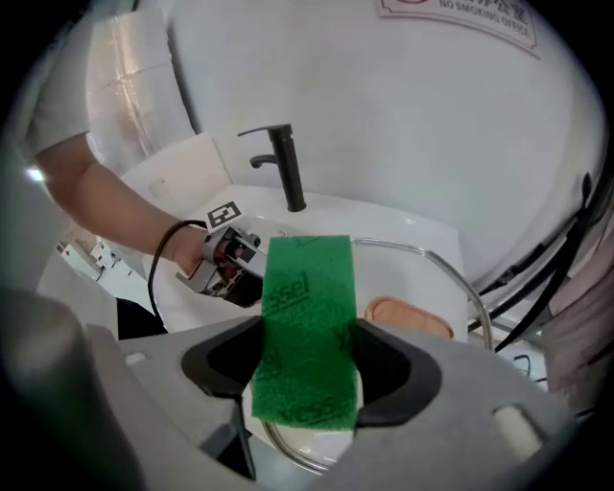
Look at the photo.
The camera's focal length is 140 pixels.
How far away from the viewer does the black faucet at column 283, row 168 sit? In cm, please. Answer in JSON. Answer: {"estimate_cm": 25.0}
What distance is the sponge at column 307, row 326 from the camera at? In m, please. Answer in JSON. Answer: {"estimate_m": 0.093}
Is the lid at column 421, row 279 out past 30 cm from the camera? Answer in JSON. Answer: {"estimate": false}
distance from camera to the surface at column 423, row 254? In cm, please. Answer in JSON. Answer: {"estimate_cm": 19.3}
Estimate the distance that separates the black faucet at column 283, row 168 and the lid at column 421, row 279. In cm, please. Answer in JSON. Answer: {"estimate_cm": 29.4}
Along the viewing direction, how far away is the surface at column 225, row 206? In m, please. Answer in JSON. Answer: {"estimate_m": 0.219}
